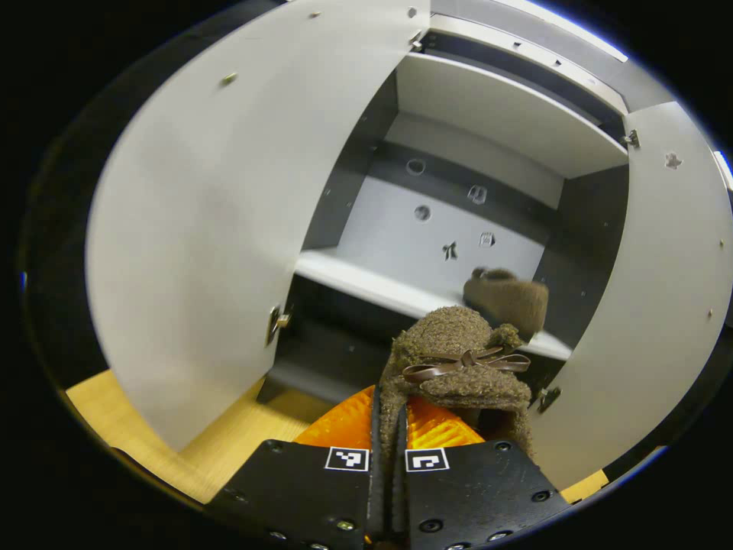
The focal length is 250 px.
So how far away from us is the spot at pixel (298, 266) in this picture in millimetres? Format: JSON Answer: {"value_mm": 322}
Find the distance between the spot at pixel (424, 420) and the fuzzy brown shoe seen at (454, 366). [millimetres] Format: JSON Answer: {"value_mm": 34}
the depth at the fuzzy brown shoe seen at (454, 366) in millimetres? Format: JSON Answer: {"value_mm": 106}
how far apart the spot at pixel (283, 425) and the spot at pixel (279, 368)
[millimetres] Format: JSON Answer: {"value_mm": 130}
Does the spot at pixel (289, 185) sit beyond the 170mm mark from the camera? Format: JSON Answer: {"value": true}
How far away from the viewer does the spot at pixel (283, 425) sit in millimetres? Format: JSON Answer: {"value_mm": 330}
